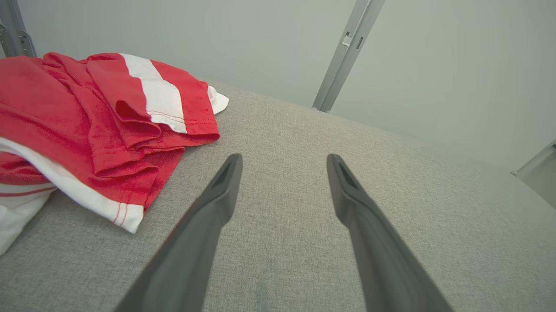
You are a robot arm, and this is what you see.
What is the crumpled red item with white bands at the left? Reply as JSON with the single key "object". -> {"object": "piece of clothing or fabric"}
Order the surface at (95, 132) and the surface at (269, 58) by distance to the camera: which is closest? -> the surface at (95, 132)
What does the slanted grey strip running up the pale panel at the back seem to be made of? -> Metal
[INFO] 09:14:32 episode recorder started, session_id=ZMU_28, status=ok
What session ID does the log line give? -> The session ID is ZMU_28.
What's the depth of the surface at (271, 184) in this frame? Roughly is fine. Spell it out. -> ten inches
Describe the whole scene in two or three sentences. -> A crumpled red and white piece of fabric, likely a garment, lies at the left on a grey textured surface. Two dark gripper fingers reach in from the bottom of the view, with nothing between them. Behind the surface are pale, plain panels with metal strips.
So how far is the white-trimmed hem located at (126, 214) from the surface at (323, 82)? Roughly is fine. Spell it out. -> twenty-seven inches
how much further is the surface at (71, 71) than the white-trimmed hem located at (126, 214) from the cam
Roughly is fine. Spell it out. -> two inches
